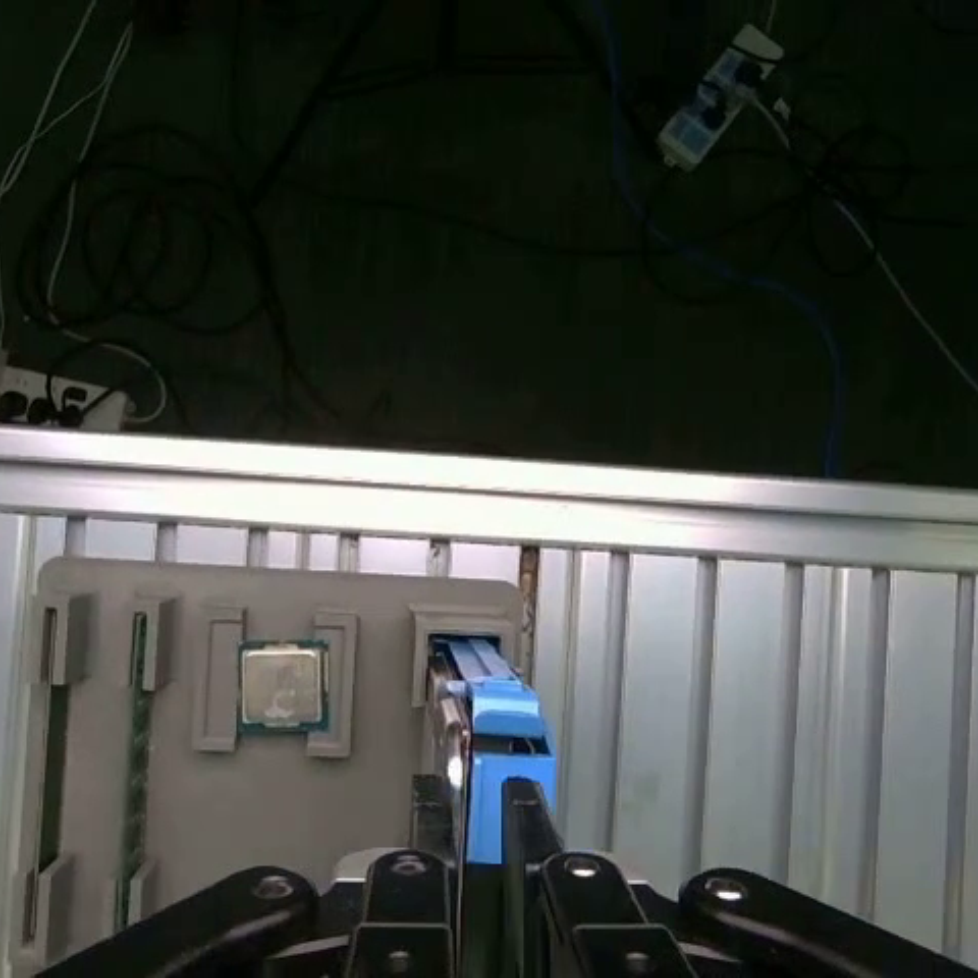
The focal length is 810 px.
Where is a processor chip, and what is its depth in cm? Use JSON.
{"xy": [284, 673], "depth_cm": 32.9}
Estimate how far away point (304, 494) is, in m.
0.35
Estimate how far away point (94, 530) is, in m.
0.35
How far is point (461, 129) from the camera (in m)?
1.19
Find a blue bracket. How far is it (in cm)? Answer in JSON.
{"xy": [510, 732], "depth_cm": 18.9}
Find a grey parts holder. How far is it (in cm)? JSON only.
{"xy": [155, 795], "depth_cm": 33.8}
